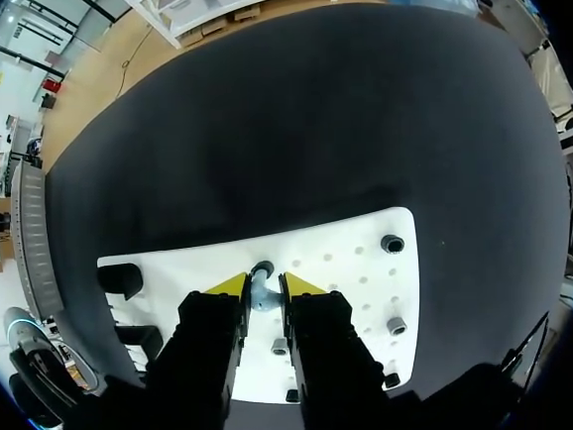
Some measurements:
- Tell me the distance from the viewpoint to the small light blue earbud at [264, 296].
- 9.3 centimeters.
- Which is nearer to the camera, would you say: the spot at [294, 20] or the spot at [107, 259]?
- The spot at [294, 20].
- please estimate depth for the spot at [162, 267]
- 14.4 centimeters.
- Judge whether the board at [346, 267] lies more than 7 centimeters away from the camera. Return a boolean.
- True
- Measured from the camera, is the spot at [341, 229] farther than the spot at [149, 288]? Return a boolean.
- False
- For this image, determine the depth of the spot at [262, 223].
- 13.6 centimeters.
